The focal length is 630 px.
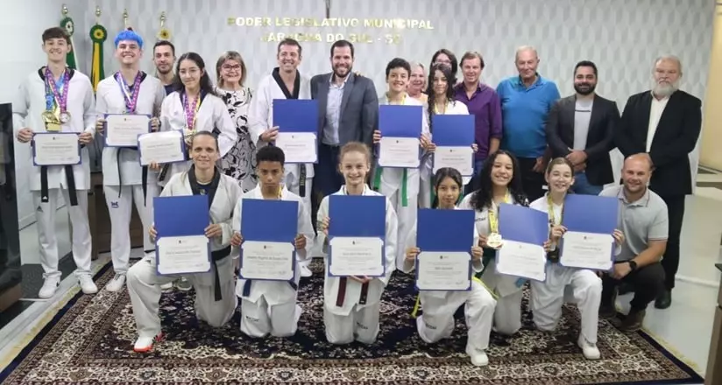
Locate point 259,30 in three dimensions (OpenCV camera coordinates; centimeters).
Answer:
(-108, -174, 669)

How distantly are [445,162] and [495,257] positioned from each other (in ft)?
3.37

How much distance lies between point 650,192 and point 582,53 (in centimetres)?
398

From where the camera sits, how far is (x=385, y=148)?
3.97 metres

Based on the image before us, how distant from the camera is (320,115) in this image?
13.8 feet

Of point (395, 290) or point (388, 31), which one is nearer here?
point (395, 290)

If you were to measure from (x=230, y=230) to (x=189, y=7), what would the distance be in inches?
162

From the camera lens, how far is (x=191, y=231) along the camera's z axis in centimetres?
308

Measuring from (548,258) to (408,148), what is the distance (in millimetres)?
1138

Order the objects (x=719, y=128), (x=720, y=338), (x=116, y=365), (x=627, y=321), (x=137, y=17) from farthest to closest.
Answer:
1. (x=719, y=128)
2. (x=137, y=17)
3. (x=627, y=321)
4. (x=116, y=365)
5. (x=720, y=338)

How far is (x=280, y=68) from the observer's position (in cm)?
419

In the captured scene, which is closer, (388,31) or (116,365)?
(116,365)

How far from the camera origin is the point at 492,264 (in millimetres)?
3305

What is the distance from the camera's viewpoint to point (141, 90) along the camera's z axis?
3.98 m

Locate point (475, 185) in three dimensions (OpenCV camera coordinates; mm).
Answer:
(805, -46, 4406)

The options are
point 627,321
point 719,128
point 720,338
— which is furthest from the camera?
point 719,128

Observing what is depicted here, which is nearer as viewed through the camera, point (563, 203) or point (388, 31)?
point (563, 203)

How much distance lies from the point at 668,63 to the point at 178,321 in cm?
330

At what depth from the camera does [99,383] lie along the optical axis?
9.16ft

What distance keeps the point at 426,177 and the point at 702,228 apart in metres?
3.64

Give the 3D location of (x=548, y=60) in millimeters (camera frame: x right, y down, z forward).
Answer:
(2114, -1490, 7070)

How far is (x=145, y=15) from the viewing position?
6.55 m

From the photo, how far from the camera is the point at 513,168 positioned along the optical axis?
334 cm
